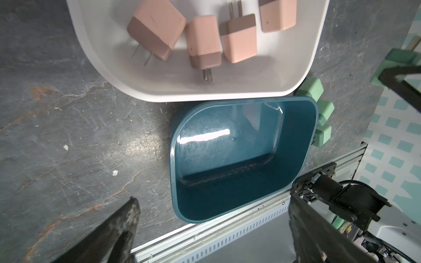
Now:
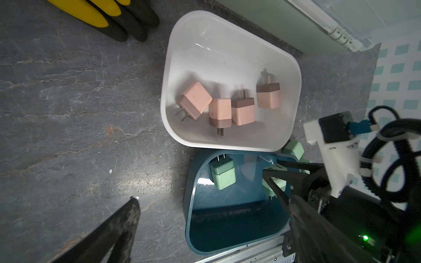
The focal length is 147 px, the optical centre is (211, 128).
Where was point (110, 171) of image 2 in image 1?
[66, 147]
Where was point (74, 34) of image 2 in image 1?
out of view
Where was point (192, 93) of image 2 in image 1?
[148, 12]
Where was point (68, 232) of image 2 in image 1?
[42, 217]
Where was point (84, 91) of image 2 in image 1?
out of view
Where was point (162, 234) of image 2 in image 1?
[157, 201]
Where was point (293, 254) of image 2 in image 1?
[300, 196]
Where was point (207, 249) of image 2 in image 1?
[203, 216]
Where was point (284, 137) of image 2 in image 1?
[300, 72]
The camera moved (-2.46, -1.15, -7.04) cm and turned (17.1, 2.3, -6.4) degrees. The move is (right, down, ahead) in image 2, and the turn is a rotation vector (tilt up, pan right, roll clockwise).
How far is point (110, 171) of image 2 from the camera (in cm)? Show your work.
In image 1: (66, 147)
Lens distortion: small
Corrected for the turn = (66, 147) rotated by (-17.1, -2.3, 6.4) degrees = (39, 177)
Parallax in x = 39 - 110 = -71 px
Pixels from centre = 39 - 211 = -172 px
Depth = (focal length · move right - pixels from centre · move ahead) / parallax = (147 · (-2.46) - (-172) · (-7.04)) / (-71) = (-361.62 - 1210.88) / (-71) = -1572.5 / (-71) = 22.1 cm
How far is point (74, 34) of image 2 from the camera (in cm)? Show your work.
In image 1: out of view, so can't triangulate
Depth ≈ 18.3 cm
